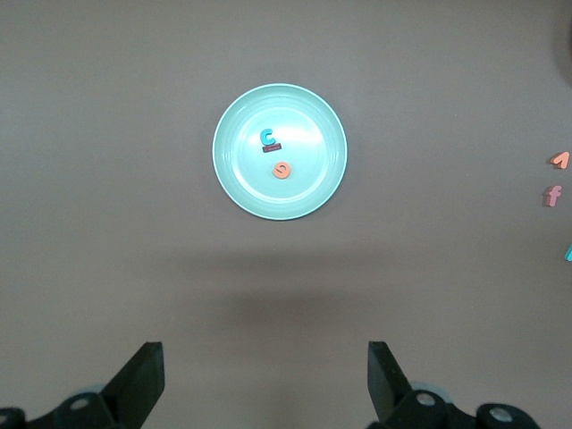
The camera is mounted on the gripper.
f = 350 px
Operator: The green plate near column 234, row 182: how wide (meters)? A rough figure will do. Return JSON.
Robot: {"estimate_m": 0.20}
